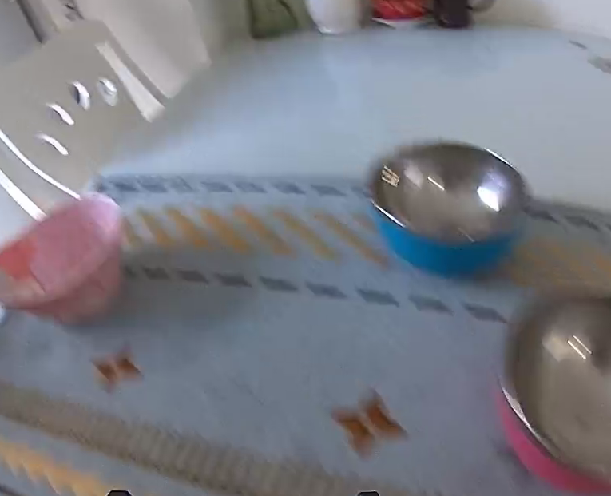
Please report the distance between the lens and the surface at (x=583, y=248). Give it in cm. 37 cm
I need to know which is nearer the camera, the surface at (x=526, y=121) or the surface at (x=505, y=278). the surface at (x=505, y=278)
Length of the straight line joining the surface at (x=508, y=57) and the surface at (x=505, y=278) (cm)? 50 cm
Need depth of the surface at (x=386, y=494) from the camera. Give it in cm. 25 cm
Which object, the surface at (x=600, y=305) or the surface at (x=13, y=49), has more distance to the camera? the surface at (x=13, y=49)
